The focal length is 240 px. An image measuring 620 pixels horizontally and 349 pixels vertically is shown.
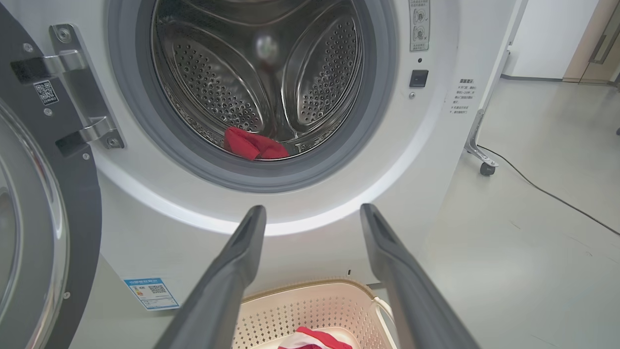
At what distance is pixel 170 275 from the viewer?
0.411 metres

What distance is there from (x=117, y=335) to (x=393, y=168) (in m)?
0.541

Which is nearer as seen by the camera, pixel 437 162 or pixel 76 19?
pixel 76 19

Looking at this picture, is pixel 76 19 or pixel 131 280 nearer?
pixel 76 19

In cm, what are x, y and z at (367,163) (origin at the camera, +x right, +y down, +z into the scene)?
(8.1, -1.6, 34.3)

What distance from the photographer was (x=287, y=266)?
0.437 metres

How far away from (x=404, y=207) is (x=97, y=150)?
0.424 meters

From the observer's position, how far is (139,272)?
1.314 feet

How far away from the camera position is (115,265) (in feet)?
1.266

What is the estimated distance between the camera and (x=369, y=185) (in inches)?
14.42

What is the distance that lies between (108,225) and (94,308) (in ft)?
0.731

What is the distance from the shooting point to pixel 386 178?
35.6 centimetres

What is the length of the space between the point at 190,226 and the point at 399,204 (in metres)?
0.319

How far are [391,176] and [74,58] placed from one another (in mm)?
387

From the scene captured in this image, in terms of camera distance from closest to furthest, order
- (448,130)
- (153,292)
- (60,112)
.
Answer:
(60,112) < (448,130) < (153,292)

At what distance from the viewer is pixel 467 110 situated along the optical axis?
0.974 feet

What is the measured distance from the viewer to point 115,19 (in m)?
0.221

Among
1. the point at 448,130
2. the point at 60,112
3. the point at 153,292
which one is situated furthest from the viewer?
the point at 153,292

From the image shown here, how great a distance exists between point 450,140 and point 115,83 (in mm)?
403

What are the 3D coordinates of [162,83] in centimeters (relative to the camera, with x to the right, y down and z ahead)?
(-18.1, -11.2, 29.5)

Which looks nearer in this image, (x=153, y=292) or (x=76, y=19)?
(x=76, y=19)

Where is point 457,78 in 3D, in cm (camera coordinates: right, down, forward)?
(17.3, -11.2, 28.1)

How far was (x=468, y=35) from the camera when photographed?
0.252 metres
